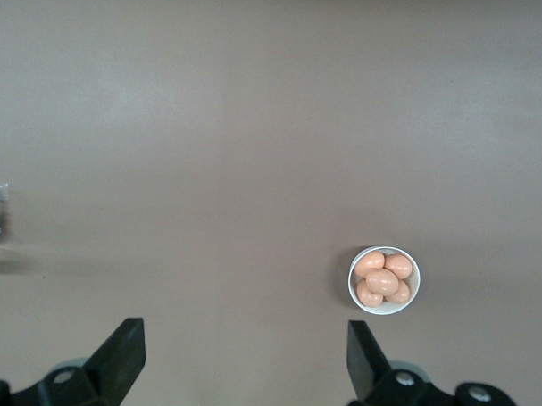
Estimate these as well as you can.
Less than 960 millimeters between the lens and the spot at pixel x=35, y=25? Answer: Yes.
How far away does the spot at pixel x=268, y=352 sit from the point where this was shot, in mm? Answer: 643 millimeters.
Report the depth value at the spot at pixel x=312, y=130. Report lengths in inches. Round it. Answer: 23 inches.
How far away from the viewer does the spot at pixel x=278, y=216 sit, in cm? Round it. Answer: 60 centimeters.
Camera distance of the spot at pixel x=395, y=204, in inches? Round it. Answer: 23 inches.
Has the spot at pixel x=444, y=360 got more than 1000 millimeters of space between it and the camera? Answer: No.
